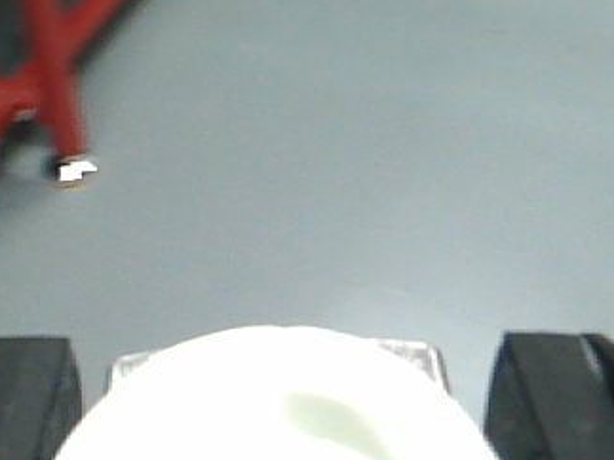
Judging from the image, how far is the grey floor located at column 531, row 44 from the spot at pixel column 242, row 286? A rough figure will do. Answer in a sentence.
The distance from the grey floor located at column 531, row 44 to the spot at pixel column 242, row 286 is 0.8 m.

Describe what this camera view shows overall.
The view looks over a plain blue-grey surface that looks like a floor. A blurry red frame or leg stands in the upper left corner, and a very bright, rounded white object fills the bottom centre. Dark pieces, probably parts of the gripper, show at the lower left and lower right edges.

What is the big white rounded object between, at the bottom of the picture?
Two dark gripper-like pieces

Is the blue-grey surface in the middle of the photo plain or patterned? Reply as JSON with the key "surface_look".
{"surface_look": "plain"}

